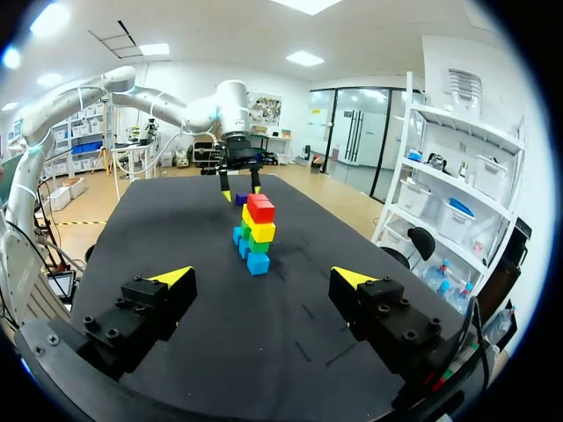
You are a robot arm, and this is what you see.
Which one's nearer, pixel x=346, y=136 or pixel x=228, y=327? pixel x=228, y=327
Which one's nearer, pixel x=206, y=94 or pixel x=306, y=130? pixel x=206, y=94
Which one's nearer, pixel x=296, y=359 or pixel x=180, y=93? pixel x=296, y=359
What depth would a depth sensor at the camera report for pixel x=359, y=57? 2.36 m
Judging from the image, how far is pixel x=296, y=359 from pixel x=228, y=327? 0.10 m
